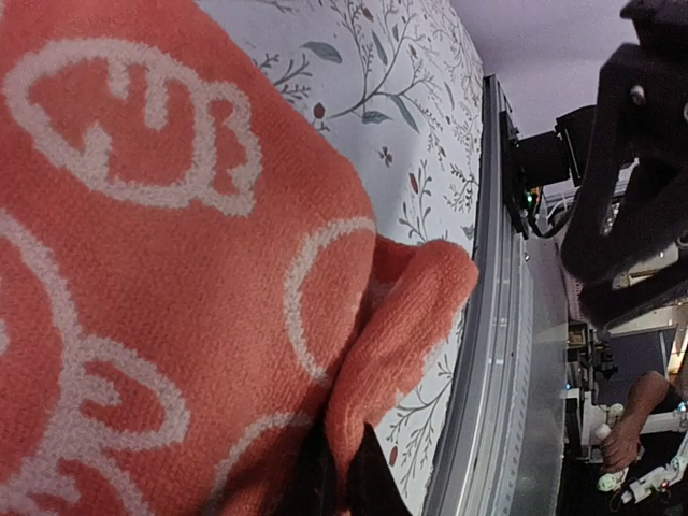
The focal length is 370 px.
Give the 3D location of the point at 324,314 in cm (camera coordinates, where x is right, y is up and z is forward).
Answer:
(-0.4, -1.5, 8.9)

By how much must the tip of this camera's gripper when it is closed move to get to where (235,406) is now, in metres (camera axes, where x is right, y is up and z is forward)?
(-0.021, 0.021, -0.026)

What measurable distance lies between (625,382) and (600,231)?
3463 millimetres

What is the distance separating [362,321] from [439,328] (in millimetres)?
22

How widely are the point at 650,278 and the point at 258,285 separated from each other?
0.408 ft

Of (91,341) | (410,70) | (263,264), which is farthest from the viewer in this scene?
(410,70)

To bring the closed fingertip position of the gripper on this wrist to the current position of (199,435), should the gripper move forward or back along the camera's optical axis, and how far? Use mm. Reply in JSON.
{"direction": "back", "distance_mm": 34}

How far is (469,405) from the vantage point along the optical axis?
208 mm

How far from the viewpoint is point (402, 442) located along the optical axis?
135 mm

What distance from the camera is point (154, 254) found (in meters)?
0.061

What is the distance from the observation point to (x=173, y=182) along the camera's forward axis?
66mm

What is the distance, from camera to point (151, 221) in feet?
0.202

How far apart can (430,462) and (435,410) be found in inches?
1.02

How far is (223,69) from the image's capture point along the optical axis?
76 mm

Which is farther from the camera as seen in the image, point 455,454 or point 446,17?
point 446,17

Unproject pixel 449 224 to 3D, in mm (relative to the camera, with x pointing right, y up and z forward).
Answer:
(65, 17, 211)

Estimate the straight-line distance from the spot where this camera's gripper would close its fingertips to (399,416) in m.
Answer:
0.049

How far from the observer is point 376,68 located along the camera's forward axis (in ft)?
0.583

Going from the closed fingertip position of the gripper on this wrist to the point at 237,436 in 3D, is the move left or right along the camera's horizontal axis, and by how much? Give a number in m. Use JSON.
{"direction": "left", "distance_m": 0.022}

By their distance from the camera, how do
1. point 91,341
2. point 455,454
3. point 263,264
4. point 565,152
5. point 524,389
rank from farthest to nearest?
point 565,152
point 524,389
point 455,454
point 263,264
point 91,341

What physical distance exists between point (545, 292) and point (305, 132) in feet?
1.578

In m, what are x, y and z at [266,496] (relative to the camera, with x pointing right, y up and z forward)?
(-0.017, -0.055, 0.069)

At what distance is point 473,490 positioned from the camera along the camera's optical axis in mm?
184

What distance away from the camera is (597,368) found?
8.377ft

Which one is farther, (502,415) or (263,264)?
(502,415)

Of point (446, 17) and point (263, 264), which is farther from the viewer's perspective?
point (446, 17)
